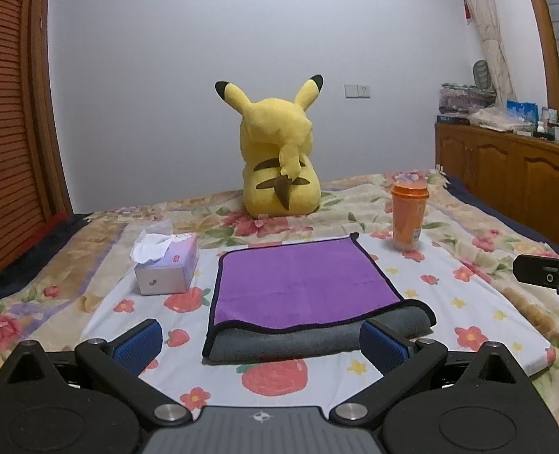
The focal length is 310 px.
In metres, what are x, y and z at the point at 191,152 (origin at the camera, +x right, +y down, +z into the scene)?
(-0.529, -0.457, 1.772)

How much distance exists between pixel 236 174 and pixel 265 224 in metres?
1.097

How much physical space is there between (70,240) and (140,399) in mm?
885

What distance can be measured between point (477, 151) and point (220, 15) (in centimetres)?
170.4

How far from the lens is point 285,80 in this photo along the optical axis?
170.1 cm

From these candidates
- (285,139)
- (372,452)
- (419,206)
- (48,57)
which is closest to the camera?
(372,452)

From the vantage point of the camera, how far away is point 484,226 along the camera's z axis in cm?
73.8

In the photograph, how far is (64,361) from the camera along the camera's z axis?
75 mm

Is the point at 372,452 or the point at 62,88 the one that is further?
the point at 62,88

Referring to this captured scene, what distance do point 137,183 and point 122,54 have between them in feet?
2.785

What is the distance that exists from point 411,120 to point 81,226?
6.473 feet

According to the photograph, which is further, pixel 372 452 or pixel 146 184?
pixel 146 184

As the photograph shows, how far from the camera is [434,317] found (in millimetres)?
358

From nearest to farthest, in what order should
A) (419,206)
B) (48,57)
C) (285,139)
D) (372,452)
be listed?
(372,452) < (419,206) < (285,139) < (48,57)

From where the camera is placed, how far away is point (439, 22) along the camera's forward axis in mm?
1613

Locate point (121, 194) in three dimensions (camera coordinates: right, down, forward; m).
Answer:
(-1.013, -0.224, 1.789)

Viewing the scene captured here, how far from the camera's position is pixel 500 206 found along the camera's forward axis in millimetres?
1366

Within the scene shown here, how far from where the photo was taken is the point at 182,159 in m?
1.777

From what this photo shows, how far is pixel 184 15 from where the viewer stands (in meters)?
1.466

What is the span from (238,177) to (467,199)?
1308 millimetres

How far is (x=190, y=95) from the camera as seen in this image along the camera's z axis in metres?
1.655

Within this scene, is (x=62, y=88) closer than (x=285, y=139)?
No

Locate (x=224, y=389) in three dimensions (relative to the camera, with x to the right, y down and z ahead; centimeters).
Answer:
(-5.9, 17.8, 30.1)
